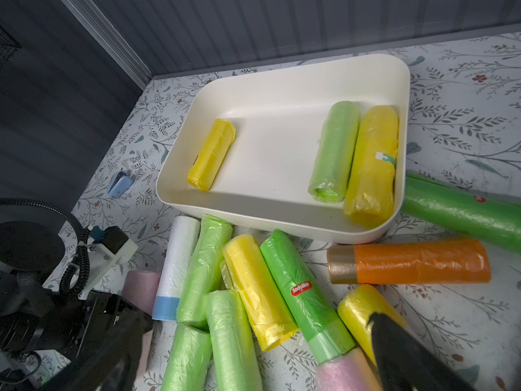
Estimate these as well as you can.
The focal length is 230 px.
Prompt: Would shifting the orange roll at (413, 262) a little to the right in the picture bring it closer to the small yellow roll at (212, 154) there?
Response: no

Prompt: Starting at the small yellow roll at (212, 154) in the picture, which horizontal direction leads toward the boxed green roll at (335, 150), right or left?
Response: right

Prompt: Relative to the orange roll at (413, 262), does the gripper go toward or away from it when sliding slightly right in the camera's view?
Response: toward

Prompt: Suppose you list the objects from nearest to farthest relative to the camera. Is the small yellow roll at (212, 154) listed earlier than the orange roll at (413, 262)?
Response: no

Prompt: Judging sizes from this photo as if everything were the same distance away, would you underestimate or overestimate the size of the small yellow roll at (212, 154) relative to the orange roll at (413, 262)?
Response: underestimate

